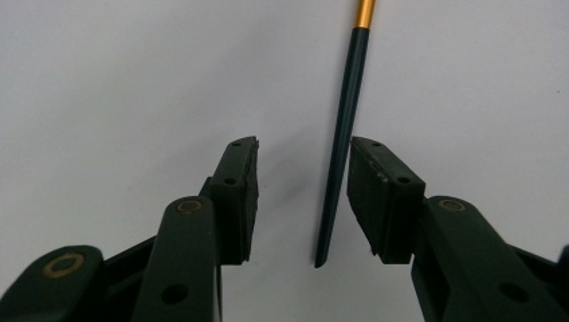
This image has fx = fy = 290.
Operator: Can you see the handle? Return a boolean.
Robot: True
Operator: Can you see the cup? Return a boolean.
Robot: False
